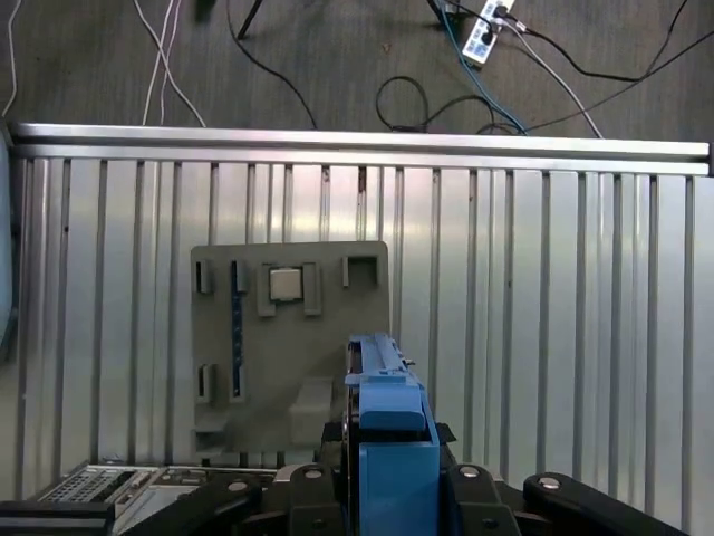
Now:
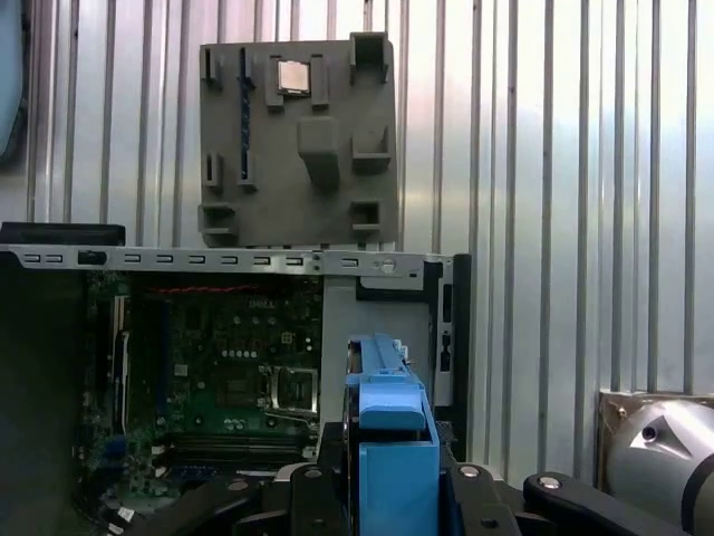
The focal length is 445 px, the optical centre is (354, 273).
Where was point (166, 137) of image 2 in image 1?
[158, 342]
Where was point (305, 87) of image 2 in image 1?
[297, 294]
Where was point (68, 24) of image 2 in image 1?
[58, 227]
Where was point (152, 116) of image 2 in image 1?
[143, 320]
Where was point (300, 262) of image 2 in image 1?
out of view
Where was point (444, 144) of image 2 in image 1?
[439, 346]
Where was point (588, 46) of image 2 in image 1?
[584, 241]
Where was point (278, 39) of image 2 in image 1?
[269, 239]
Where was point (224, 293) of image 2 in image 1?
hidden
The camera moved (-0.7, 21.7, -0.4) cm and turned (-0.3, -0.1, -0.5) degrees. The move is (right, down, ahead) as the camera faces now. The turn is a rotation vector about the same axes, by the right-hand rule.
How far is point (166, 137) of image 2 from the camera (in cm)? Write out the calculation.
Match in image 1: (158, 342)
Lens distortion: small
Without the rotation = (158, 342) rotated by (0.3, 0.1, 0.5) degrees = (158, 338)
Parallax in y = 338 − 137 = 201 px
Pixels from centre = 338 − 273 = 65 px
Depth = (focal length × move down − pixels from centre × move ahead) / parallax = (445 × 21.7 − 65 × (-0.4)) / 201 = (9656.5 − (-26)) / 201 = 9682.5 / 201 = 48.2 cm
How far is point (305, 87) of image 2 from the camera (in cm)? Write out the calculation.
Match in image 1: (297, 294)
Lens distortion: small
Without the rotation = (297, 294) rotated by (0.3, 0.1, 0.5) degrees = (298, 291)
Parallax in y = 291 − 87 = 204 px
Pixels from centre = 291 − 273 = 18 px
Depth = (focal length × move down − pixels from centre × move ahead) / parallax = (445 × 21.7 − 18 × (-0.4)) / 204 = (9656.5 − (-7.2)) / 204 = 9663.7 / 204 = 47.4 cm
